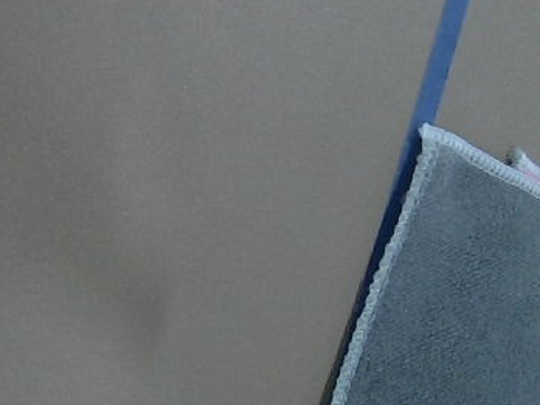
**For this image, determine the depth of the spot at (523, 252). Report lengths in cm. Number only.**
27.4

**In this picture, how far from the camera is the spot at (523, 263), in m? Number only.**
0.274

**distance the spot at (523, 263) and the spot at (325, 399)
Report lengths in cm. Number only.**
9.4

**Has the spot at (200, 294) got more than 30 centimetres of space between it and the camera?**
no

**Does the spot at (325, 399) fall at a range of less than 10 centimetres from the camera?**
no

